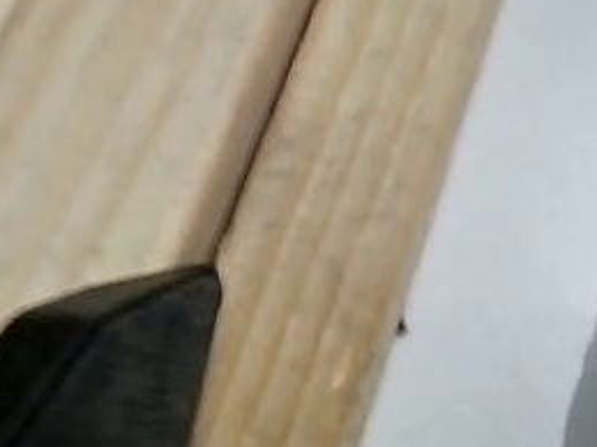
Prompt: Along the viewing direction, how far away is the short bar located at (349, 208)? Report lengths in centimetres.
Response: 10.6 cm.

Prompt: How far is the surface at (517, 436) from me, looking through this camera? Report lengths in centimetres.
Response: 9.6 cm.

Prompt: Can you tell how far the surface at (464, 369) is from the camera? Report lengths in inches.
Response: 4.0 in.

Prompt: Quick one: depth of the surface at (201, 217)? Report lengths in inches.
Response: 4.2 in.

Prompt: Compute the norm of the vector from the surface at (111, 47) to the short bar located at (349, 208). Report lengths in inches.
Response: 1.7 in.

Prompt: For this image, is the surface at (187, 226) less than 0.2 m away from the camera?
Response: Yes.

